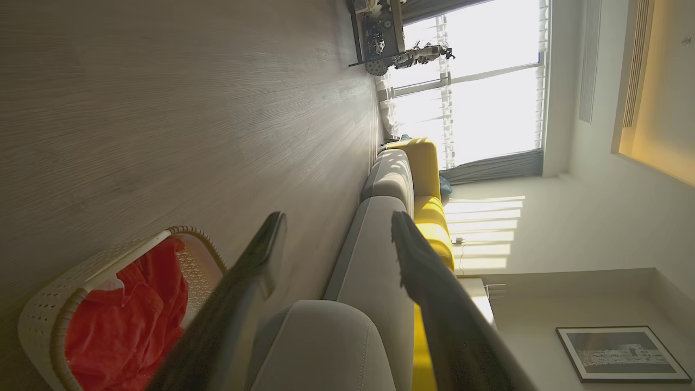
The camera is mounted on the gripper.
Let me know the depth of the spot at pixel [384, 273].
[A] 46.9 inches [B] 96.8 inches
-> [A] 46.9 inches
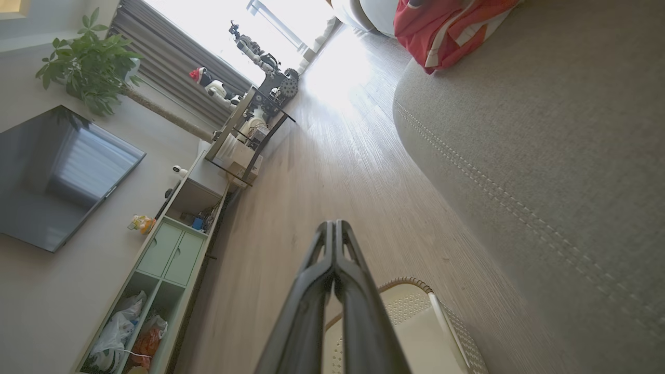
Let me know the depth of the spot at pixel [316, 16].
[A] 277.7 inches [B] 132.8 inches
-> [B] 132.8 inches
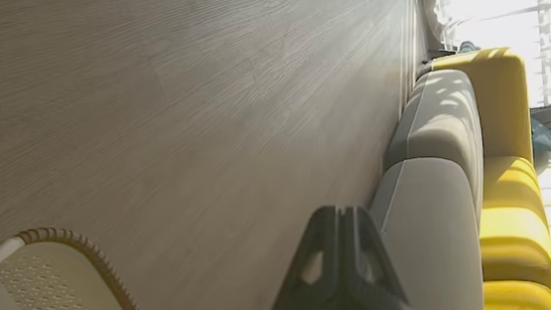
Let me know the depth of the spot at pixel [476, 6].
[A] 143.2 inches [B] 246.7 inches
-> [A] 143.2 inches
